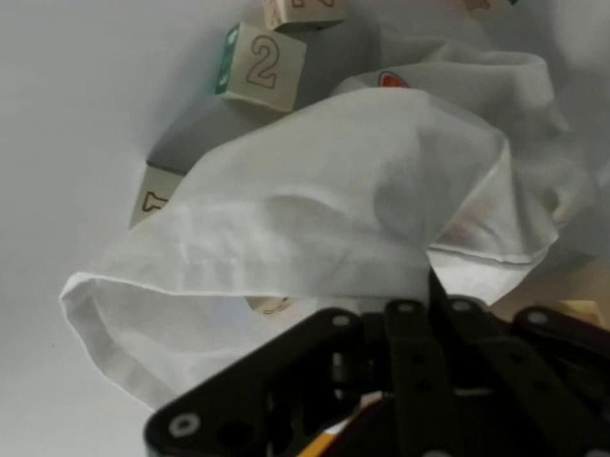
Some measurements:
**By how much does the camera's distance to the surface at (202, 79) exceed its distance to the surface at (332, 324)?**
~103mm

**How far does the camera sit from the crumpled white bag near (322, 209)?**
~144mm

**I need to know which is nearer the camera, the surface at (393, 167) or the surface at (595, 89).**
the surface at (393, 167)

